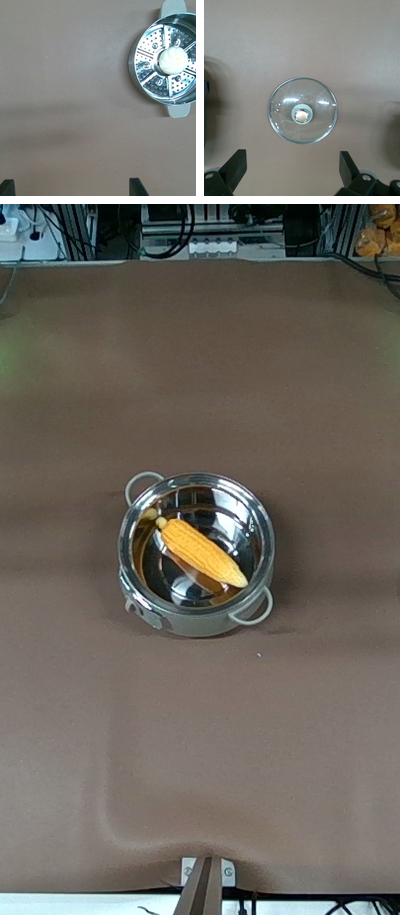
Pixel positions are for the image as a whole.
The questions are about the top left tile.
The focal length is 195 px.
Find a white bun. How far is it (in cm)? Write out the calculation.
Position in the image: (173, 60)
Edge pixels: (163, 51), (182, 70)
Size in pixels = sqrt((182 - 163)^2 + (70 - 51)^2) = 27 px
True size: about 7.5 cm
Distance from the camera = focal length * true size / size in pixels = 195 * 7.5 / 27 = 54.2 cm
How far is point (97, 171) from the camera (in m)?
0.654
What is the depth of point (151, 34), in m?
0.571
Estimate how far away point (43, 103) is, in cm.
61.1
